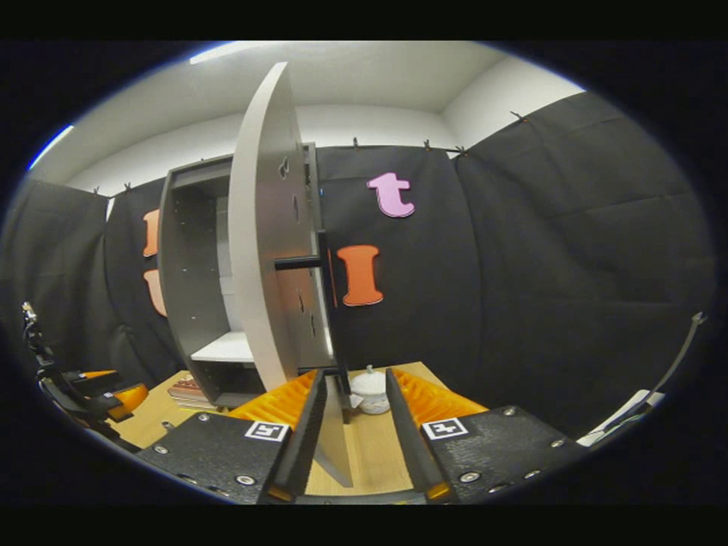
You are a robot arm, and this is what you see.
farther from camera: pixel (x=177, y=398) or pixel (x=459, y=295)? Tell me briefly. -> Pixel (x=459, y=295) sits farther back.
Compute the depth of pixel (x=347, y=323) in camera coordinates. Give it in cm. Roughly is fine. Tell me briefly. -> Approximately 99 centimeters.
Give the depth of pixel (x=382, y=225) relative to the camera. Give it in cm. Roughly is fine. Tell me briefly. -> I'd say 97 centimeters.
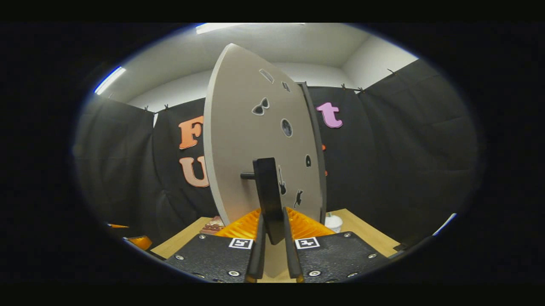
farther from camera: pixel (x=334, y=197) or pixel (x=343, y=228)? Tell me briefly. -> Pixel (x=334, y=197) sits farther back.
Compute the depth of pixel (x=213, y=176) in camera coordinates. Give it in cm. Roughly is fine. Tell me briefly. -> Approximately 11 centimeters.
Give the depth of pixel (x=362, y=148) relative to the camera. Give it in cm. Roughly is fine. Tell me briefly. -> I'd say 86 centimeters.
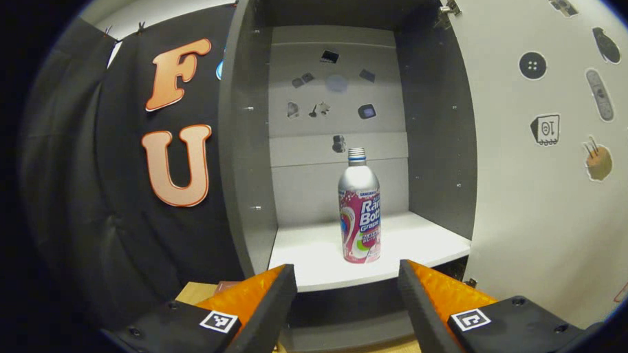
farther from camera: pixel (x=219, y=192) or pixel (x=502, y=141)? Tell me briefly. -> Pixel (x=219, y=192) sits farther back.
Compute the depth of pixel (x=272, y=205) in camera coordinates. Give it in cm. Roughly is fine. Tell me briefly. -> Approximately 49 centimeters.
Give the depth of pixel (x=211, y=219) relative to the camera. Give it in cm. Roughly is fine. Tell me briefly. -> I'd say 72 centimeters.
